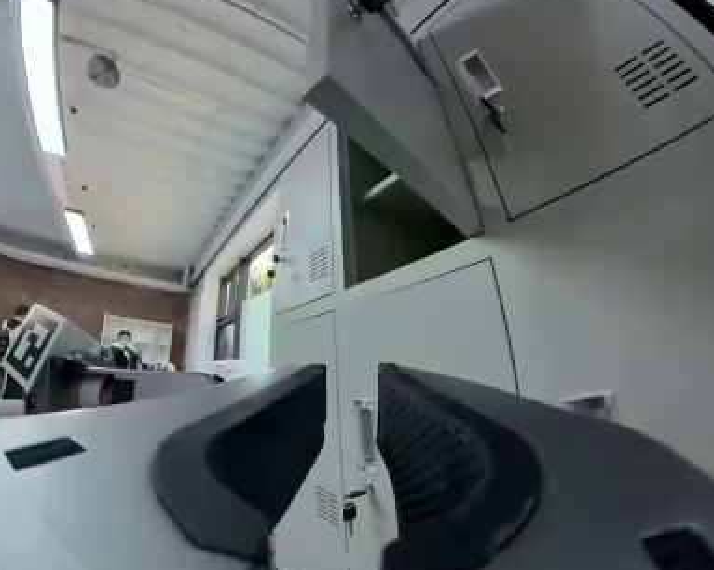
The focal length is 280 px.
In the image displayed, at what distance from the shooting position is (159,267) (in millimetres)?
4325

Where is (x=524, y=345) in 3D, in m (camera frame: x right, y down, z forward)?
(0.163, 0.064, 0.258)

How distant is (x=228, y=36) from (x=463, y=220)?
5.819ft

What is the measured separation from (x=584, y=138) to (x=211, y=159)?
8.483 feet

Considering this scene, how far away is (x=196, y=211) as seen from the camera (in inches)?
112.25

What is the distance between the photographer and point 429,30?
39.2 centimetres

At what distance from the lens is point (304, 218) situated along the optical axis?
2.173ft

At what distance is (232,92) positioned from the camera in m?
1.499

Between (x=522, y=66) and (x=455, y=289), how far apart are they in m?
0.301

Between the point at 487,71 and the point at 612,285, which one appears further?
the point at 487,71

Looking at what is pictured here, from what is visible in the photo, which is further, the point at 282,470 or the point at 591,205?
the point at 591,205

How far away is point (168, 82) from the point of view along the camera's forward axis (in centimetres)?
133.1

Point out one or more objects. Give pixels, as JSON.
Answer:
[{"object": "open door", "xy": [396, 103]}]

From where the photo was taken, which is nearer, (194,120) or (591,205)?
(591,205)

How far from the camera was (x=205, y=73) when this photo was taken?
1.328 metres

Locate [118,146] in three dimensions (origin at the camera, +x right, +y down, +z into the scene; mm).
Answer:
(-2052, -1087, 1761)

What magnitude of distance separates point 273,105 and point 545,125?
1.951 metres

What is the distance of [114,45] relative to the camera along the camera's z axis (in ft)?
3.189
